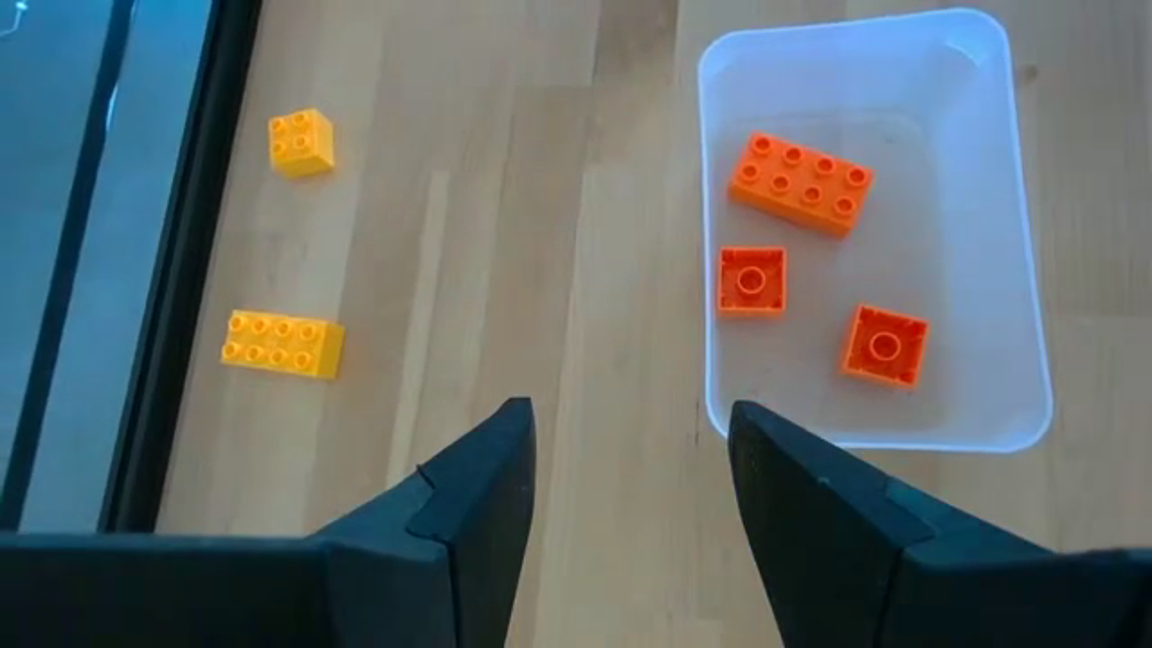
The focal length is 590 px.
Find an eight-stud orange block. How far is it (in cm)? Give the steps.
Location: (798, 182)
Opposite edges: (736, 163), (860, 205)
Apparent span = sqrt((860 - 736)**2 + (205 - 163)**2) = 131 px
Actual span ~ 6.5 cm
Depth = focal length * actual span / apparent span = 590 * 6.5 / 131 = 29.3 cm
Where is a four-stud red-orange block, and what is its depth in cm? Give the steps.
Location: (753, 267)
Opposite edges: (751, 247), (751, 314)
Apparent span = 314 - 247 = 67 px
Actual span ~ 3.4 cm
Depth = focal length * actual span / apparent span = 590 * 3.4 / 67 = 29.9 cm
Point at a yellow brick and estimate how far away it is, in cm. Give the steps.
Location: (278, 342)
Opposite edges: (227, 335), (339, 351)
Apparent span = sqrt((339 - 227)**2 + (351 - 335)**2) = 113 px
Actual span ~ 6.8 cm
Depth = focal length * actual span / apparent span = 590 * 6.8 / 113 = 35.5 cm
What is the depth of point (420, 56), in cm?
37.7
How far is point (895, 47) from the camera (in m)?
0.27
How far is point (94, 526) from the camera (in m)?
0.34
